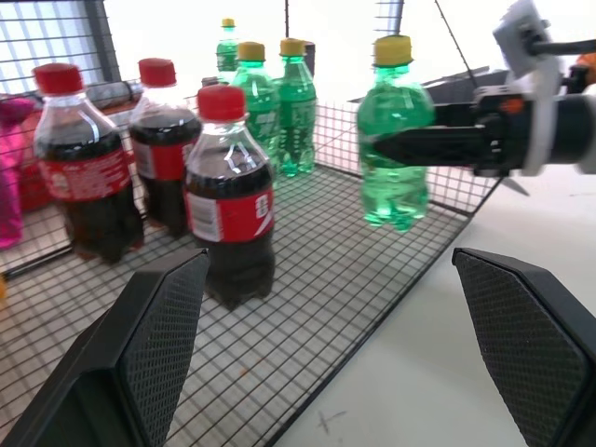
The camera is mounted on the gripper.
which is nearer, pixel [168, 393] or pixel [336, 193]
Answer:
Pixel [168, 393] is closer to the camera.
Checking: how far is pixel [170, 287] from my camera right now? Use cm.
Answer:
Estimated at 8 centimetres.
Give me the depth of pixel [438, 261]. Use cm.
Answer:
I'd estimate 33 centimetres.
Depth-wise, which is further back, pixel [244, 304] or pixel [274, 413]?
Answer:
The farther one is pixel [244, 304].
how far pixel [274, 413] from pixel [438, 261]
Use cm.
Answer:
20 centimetres or so.
Depth reading at pixel [515, 79]? Use cm.
Answer:
It's 25 centimetres away.
If you measured straight from pixel [170, 287] to pixel [244, 304] with a ruler, what would you get? Use cm.
Answer:
Somewhere around 22 centimetres.
